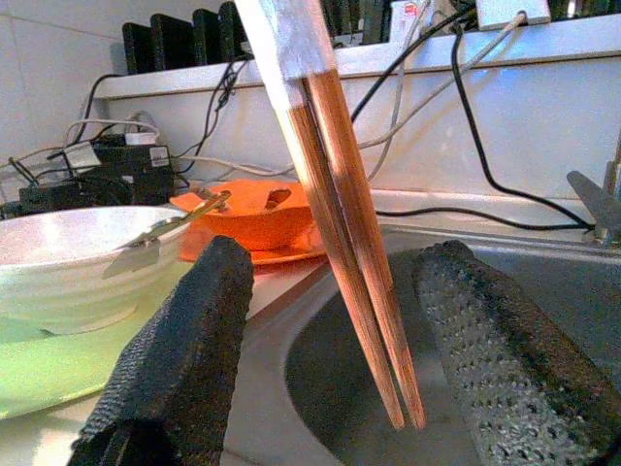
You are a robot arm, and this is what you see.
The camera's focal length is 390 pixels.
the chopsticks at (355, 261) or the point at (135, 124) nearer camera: The chopsticks at (355, 261)
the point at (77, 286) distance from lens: 21.1 cm
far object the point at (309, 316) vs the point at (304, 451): The point at (309, 316)
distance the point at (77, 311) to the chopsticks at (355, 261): 19.5 cm
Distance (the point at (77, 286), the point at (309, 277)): 19.9 cm
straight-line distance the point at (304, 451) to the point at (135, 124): 74.0 cm
